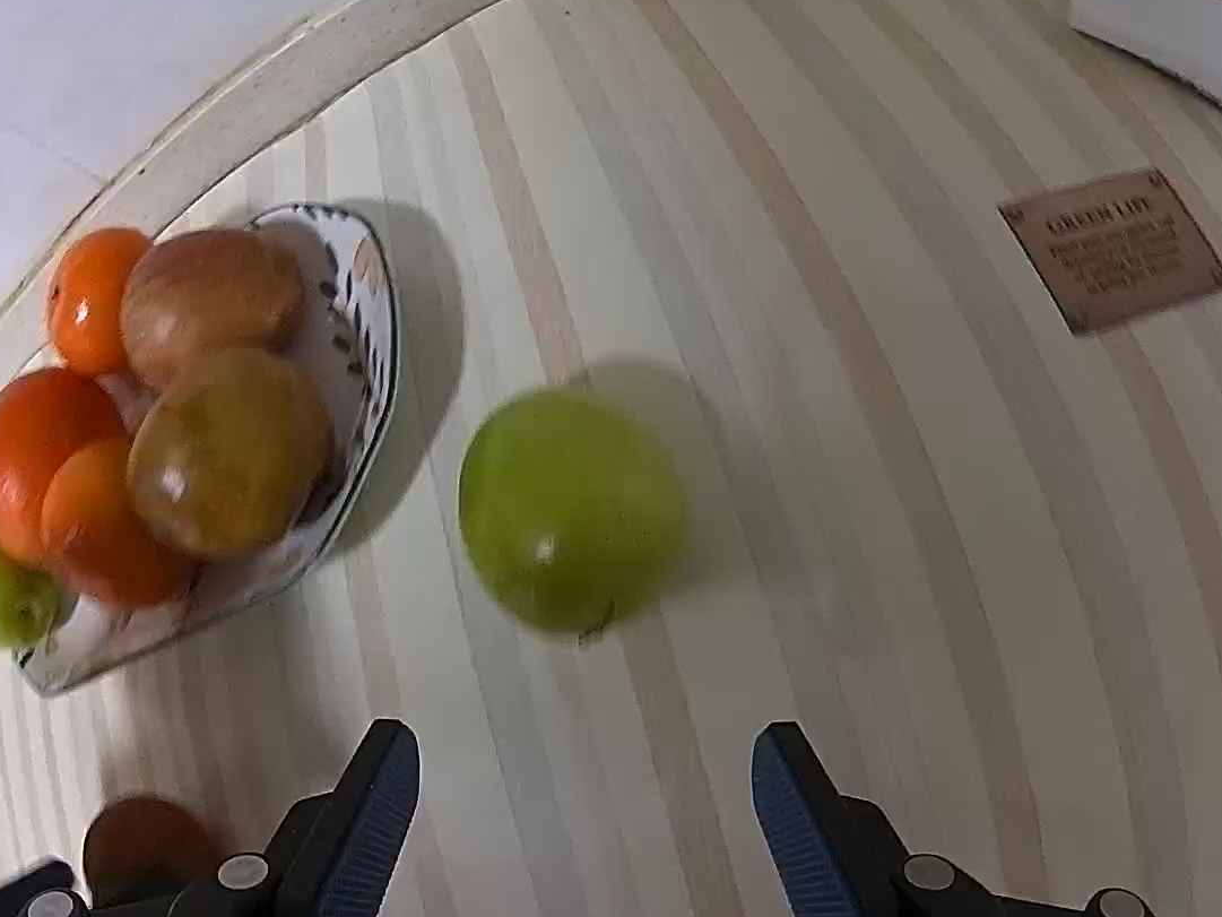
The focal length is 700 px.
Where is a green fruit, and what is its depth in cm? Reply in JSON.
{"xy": [565, 494], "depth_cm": 15.4}
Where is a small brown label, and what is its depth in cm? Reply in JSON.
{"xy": [1118, 249], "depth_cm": 15.3}
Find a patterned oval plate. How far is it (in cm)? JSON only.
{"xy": [346, 340], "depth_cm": 23.2}
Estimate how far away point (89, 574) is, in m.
0.196
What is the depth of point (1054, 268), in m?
0.161
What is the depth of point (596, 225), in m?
0.214
